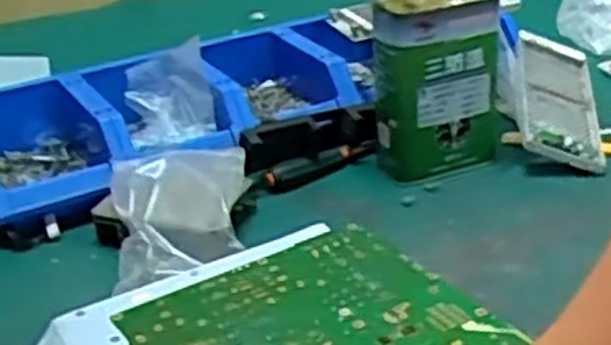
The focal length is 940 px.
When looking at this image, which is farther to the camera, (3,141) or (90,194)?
(3,141)

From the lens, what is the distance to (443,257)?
30.63 inches

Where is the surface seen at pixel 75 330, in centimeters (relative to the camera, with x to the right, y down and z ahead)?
(-16.1, 11.1, 67.3)

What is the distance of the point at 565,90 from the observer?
1.008m

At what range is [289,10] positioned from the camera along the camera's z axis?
4.637 ft

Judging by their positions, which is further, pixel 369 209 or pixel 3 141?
pixel 3 141

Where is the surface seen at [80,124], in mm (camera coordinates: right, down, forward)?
(-231, -50, 988)

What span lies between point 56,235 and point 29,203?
3.7 centimetres

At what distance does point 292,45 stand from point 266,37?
1.20 inches

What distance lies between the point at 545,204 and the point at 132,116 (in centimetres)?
43.0

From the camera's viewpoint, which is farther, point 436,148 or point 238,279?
point 436,148

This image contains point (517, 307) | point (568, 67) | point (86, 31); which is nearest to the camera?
point (517, 307)

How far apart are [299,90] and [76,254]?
14.34 inches

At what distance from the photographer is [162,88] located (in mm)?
977

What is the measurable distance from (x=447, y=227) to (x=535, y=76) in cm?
25.6

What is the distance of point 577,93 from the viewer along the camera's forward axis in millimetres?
1013

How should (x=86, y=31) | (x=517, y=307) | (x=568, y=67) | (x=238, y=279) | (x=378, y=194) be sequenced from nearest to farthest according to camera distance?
(x=238, y=279) → (x=517, y=307) → (x=378, y=194) → (x=568, y=67) → (x=86, y=31)

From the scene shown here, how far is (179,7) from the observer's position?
1.386m

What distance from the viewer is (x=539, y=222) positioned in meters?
0.819

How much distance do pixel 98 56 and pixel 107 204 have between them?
0.622 meters

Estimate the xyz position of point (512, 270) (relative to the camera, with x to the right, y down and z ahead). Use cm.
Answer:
(17.0, 8.1, 76.0)

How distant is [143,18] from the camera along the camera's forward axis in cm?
137.1

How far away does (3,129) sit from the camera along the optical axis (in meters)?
0.952
